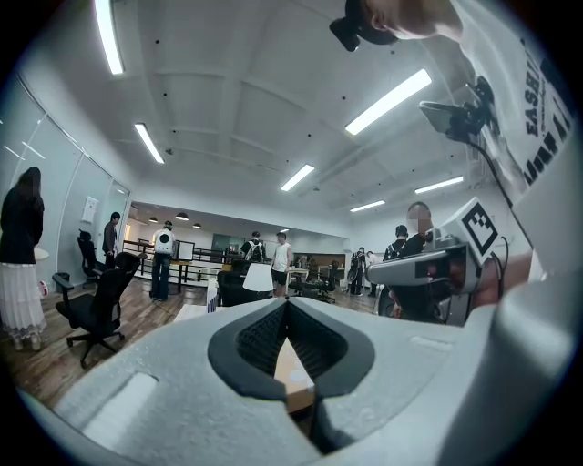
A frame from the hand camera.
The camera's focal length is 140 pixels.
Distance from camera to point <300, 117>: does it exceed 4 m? No.
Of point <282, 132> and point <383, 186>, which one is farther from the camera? Point <383, 186>.
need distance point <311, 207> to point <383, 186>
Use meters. Around 2.61 m.
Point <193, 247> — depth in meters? Around 2.93 m.
